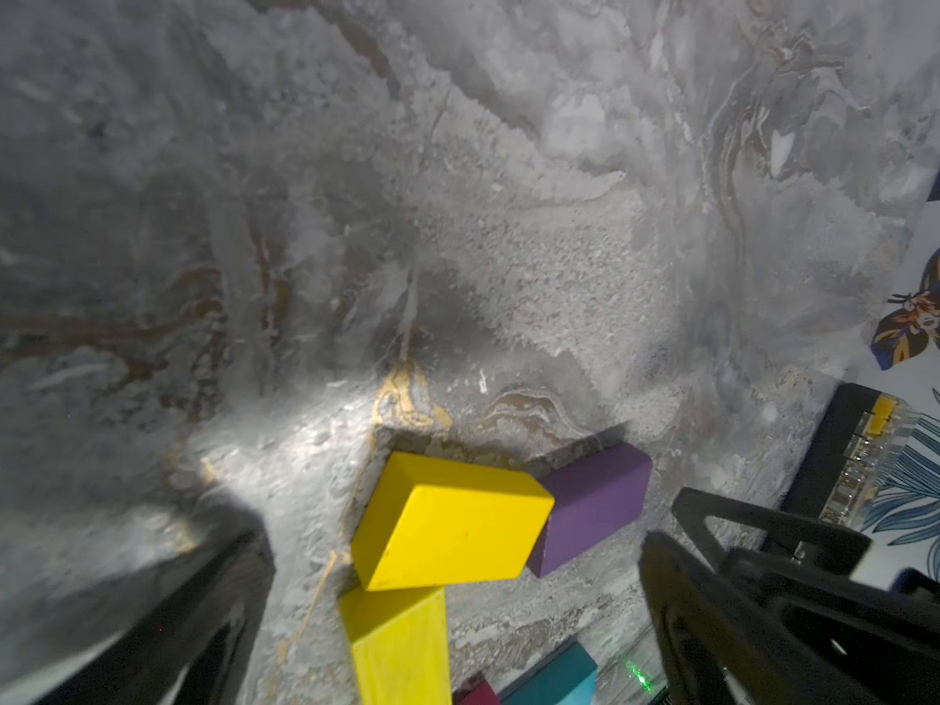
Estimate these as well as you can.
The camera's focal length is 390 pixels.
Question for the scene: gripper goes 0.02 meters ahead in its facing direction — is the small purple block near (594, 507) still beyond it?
Yes
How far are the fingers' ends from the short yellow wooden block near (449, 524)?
1.5 centimeters
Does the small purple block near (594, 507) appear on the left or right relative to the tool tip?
Right
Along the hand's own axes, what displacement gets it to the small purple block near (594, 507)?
5.4 centimeters to the right, 3.5 centimeters down, 4.4 centimeters forward
